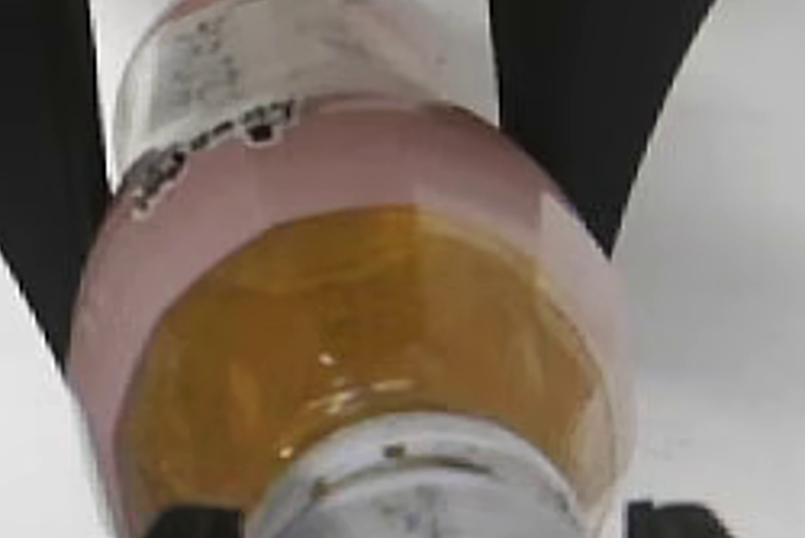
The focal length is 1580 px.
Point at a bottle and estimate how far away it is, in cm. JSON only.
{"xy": [352, 310], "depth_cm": 14.8}
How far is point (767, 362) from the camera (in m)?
0.354
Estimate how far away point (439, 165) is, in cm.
16.3
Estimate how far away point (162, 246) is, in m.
0.158
